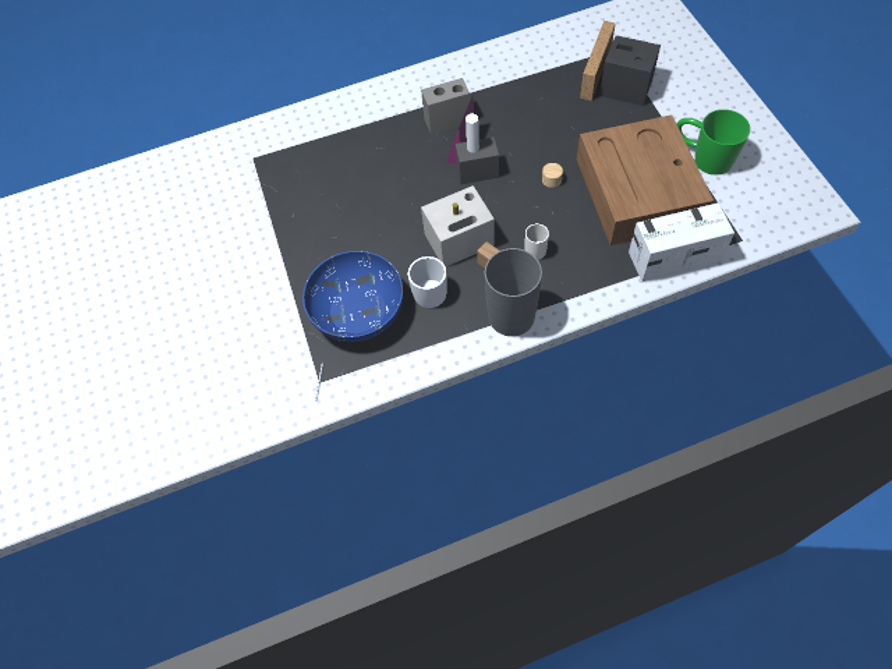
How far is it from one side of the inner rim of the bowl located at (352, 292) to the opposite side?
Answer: 139 millimetres
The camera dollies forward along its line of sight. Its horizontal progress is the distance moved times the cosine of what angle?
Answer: 62 degrees
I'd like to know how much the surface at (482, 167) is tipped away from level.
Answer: 90 degrees
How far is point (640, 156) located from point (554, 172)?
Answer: 133 millimetres
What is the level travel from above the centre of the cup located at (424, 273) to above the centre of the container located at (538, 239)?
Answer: 175 millimetres
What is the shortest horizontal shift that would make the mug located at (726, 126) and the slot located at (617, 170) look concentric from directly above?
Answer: 179 millimetres
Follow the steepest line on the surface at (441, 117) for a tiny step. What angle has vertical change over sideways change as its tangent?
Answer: 90 degrees
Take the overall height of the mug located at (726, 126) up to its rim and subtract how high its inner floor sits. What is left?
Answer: 73 millimetres
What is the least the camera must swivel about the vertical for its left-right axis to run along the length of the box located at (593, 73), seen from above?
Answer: 70 degrees
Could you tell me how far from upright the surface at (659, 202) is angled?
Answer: 90 degrees
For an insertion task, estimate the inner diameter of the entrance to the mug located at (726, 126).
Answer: 68 millimetres
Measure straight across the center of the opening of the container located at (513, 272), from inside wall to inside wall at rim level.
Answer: 72 millimetres
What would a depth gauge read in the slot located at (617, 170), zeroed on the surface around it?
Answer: 6 millimetres
